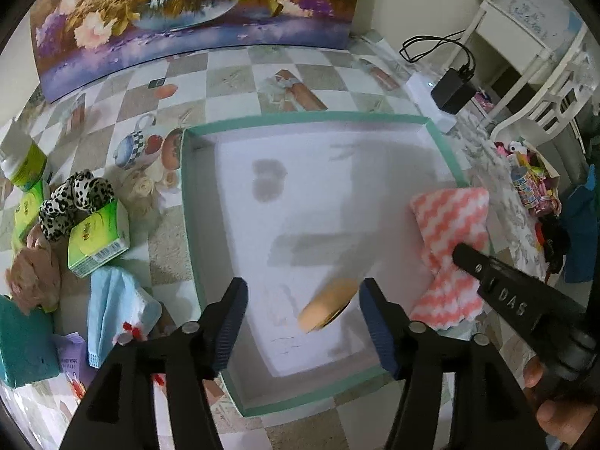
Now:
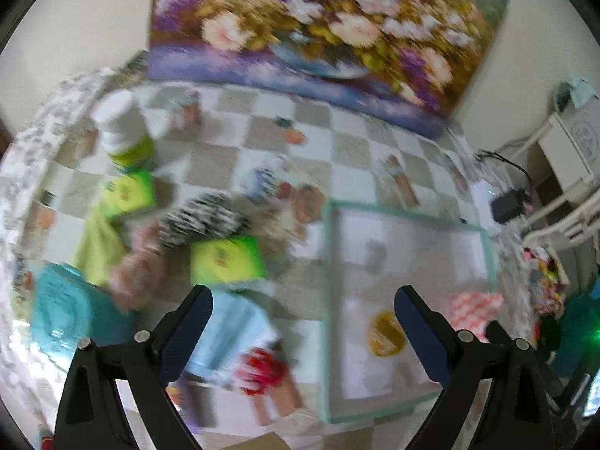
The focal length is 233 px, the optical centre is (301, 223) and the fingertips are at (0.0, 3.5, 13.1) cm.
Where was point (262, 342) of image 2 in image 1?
[137, 316]
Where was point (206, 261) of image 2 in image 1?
[76, 241]
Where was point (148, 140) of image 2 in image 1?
[36, 153]
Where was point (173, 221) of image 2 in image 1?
[43, 211]
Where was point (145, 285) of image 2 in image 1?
[34, 281]
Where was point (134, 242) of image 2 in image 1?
[28, 245]
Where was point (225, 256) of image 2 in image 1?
[89, 229]
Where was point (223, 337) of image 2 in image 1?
[102, 318]
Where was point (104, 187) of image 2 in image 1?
[15, 211]
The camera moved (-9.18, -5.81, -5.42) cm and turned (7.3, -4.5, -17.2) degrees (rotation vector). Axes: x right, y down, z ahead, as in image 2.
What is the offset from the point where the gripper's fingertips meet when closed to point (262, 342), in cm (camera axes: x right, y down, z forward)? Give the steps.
Match in image 1: (137, 316)
Lens distortion: too large to triangulate
Depth ≈ 18.4 cm
Right of the camera ≈ -3.5 cm
Down from the camera ≈ 10.5 cm
From the fingertips = (right, down, depth) − fingertips = (-3.5, 10.5, 18.4) − (0.0, 3.5, 13.1) = (-3.5, 7.0, 5.3) cm
If I closed now, would that point be between the fingertips? no
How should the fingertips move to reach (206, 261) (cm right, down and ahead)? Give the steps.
Match in image 1: (76, 241)
Lens distortion: too large to triangulate
Depth ≈ 19.4 cm
Right of the camera ≈ -8.6 cm
Down from the camera ≈ 3.4 cm
From the fingertips = (right, down, depth) − fingertips = (-8.6, 3.4, 19.4) − (0.0, 3.5, 13.1) = (-8.6, -0.1, 6.3) cm
If I closed now, would that point be between the fingertips? no
